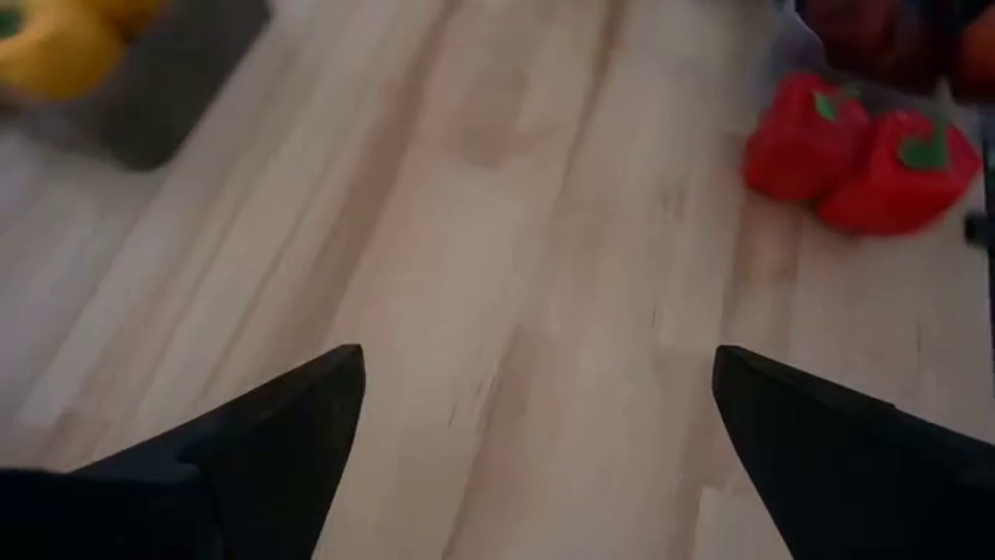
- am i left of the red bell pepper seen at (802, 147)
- Yes.
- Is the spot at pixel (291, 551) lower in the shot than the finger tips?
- Yes.
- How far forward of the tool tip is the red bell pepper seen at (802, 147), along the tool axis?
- 242 millimetres.
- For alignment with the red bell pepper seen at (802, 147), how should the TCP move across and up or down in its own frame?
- 186 millimetres right; 29 millimetres up.
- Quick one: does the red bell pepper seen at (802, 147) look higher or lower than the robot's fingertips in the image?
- Higher.
